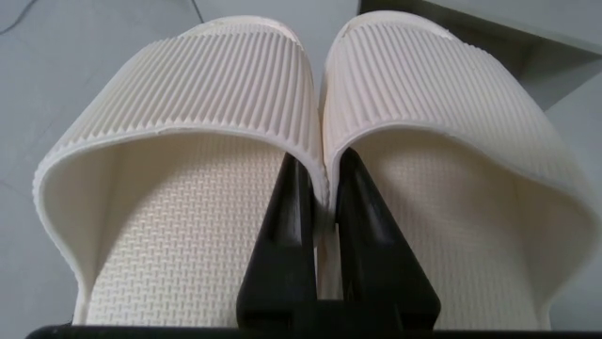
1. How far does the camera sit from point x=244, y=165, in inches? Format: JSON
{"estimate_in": 6.3}
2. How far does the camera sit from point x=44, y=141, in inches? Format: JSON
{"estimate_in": 31.6}
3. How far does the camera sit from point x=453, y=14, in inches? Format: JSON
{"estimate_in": 16.1}
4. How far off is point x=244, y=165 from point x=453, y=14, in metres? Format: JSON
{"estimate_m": 0.400}
